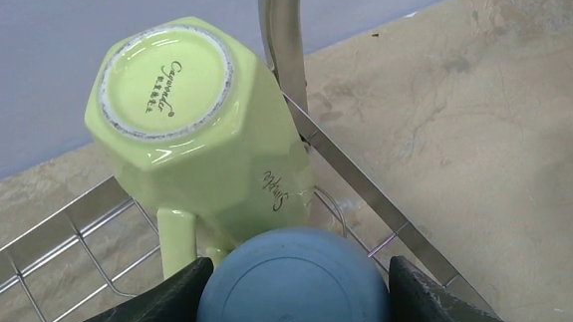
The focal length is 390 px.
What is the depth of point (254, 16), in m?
0.290
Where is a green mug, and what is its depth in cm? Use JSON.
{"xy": [189, 120], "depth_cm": 12.7}
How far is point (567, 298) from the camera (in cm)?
25.7
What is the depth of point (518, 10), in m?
0.349
